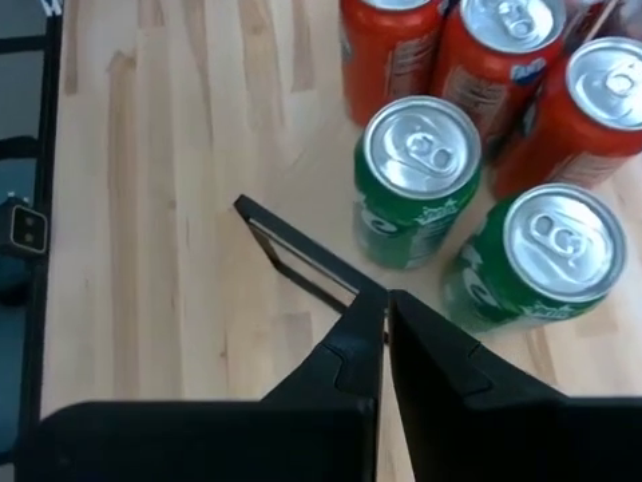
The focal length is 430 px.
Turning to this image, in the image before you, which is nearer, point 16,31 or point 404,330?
point 404,330

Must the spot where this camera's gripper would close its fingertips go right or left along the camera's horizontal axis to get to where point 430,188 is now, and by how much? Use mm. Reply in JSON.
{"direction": "right", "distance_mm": 32}

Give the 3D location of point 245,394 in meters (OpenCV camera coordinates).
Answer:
(-0.073, 0.150, 0.435)

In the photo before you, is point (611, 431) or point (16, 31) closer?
point (611, 431)

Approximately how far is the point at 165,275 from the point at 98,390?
12.8cm

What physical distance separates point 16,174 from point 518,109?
73.9 centimetres

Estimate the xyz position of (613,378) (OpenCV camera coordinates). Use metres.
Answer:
(0.285, 0.134, 0.404)

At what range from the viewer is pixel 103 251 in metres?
0.49

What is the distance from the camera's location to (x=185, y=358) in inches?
17.74

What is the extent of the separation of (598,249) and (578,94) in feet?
0.26

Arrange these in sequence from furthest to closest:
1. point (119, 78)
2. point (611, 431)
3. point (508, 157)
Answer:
point (119, 78) → point (508, 157) → point (611, 431)

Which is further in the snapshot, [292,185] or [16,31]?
[16,31]

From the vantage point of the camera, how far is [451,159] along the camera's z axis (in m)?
0.20

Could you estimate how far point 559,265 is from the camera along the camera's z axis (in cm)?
18.1

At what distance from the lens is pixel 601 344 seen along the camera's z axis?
1.358ft

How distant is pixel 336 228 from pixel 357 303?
0.38 meters

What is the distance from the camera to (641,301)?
1.383 feet

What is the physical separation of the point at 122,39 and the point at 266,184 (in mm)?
285

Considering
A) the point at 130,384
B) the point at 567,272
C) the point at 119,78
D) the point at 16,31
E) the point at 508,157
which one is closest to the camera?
the point at 567,272

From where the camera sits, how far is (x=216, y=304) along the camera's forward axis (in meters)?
0.46

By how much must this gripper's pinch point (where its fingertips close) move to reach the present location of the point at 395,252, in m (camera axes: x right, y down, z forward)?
(0.026, -0.011, 0.151)

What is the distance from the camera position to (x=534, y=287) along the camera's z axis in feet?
0.59

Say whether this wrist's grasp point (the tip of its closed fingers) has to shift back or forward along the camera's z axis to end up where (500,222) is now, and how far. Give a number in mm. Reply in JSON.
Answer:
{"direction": "forward", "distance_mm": 84}

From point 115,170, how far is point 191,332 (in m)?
0.21

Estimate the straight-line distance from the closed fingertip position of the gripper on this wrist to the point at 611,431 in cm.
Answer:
7.4

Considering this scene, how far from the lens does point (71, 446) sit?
3.9 centimetres

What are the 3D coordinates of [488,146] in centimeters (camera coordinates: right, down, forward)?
(11.5, -6.5, 29.0)
